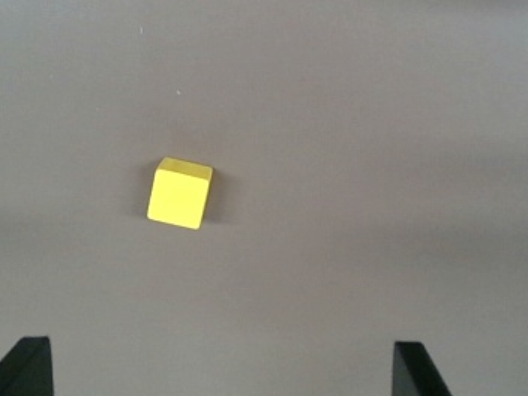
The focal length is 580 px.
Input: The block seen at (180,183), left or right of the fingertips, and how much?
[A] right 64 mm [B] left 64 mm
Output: B
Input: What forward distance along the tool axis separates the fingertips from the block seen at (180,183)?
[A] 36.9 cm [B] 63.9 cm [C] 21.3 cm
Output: A
